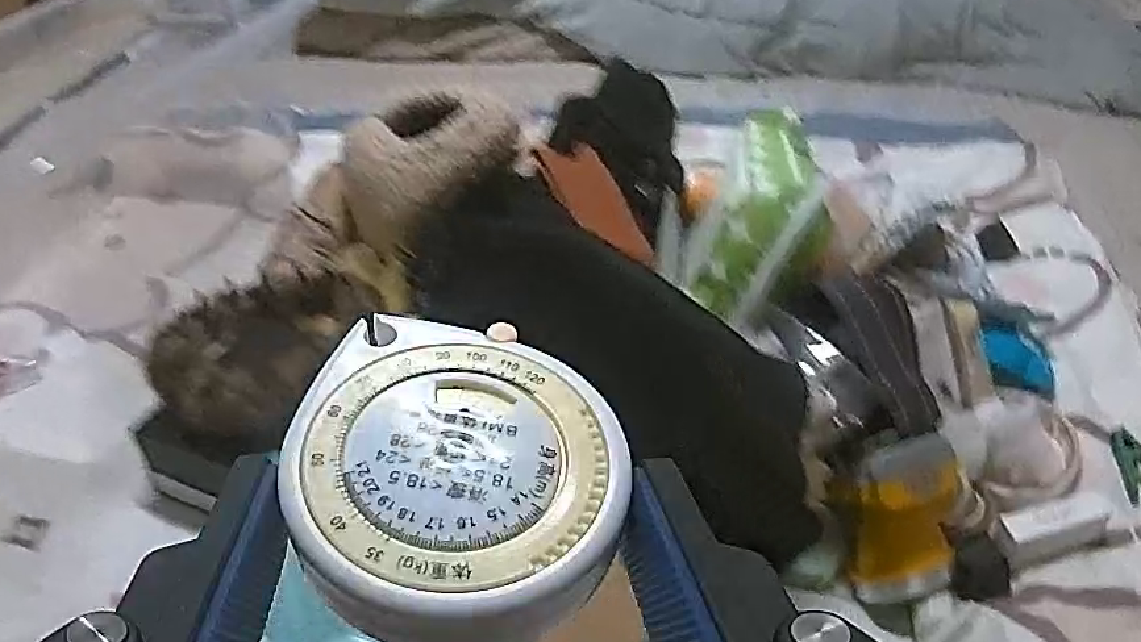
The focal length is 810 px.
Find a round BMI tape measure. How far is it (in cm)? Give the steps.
Pixel: (456, 497)
Endpoints: (278, 465), (627, 513)
Span in pixels = sqrt((627 - 278)**2 + (513 - 465)**2) = 352 px
Actual span ~ 5.0 cm
Distance = focal length * actual span / span in pixels = 810 * 5.0 / 352 = 11.5 cm
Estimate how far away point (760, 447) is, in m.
0.30
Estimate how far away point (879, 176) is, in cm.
56.5
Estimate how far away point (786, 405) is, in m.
0.30
